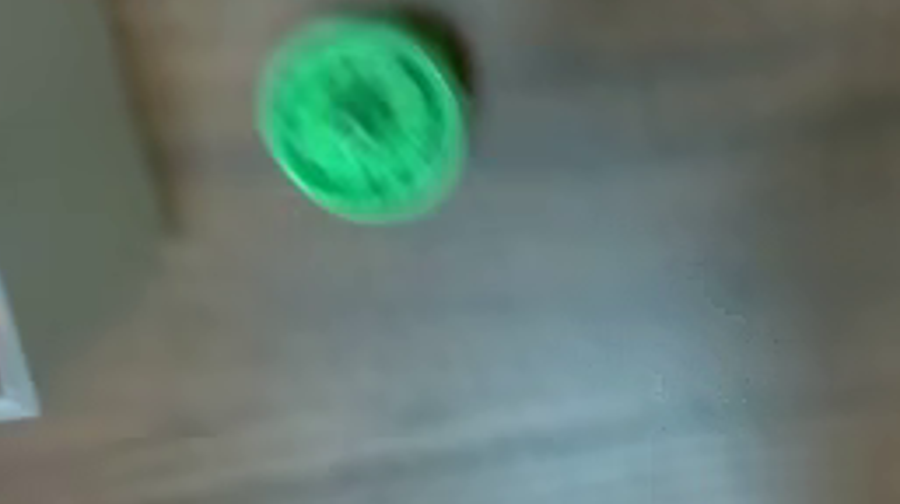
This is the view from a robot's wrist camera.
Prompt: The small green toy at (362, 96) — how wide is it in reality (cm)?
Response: 5.3

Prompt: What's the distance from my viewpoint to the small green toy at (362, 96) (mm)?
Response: 289

